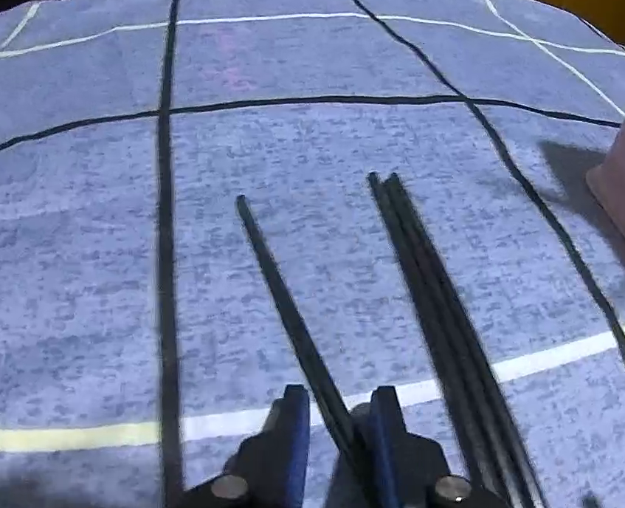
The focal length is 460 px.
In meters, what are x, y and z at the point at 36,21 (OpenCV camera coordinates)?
(-0.262, -0.224, 0.330)

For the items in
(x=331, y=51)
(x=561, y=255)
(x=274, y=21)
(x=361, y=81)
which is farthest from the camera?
(x=274, y=21)

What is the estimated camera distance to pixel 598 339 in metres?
0.144

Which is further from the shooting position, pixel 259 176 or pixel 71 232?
pixel 259 176

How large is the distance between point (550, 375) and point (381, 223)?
85 millimetres

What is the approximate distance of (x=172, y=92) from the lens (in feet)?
0.756

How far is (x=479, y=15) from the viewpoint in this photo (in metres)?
0.391

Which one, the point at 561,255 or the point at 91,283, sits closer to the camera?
the point at 91,283

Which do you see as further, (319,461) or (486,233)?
(486,233)

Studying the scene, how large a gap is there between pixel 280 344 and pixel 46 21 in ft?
1.280

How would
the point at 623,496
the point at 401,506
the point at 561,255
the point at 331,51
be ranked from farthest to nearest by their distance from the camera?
the point at 331,51, the point at 561,255, the point at 623,496, the point at 401,506

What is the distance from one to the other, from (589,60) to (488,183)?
298 millimetres

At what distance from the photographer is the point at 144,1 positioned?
13.55 inches

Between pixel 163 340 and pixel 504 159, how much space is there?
0.178 metres

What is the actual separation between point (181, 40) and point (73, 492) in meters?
0.283

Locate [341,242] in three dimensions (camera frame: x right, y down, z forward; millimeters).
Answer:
(10, -4, 166)

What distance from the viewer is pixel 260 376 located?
0.424 feet

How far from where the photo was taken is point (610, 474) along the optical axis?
0.357ft

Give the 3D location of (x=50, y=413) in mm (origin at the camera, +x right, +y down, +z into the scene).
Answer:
(-78, 46, 112)

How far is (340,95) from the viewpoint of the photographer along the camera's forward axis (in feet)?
0.772

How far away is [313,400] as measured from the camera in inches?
4.95

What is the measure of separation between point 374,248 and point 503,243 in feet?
0.179

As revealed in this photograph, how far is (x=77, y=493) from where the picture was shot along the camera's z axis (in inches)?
3.89
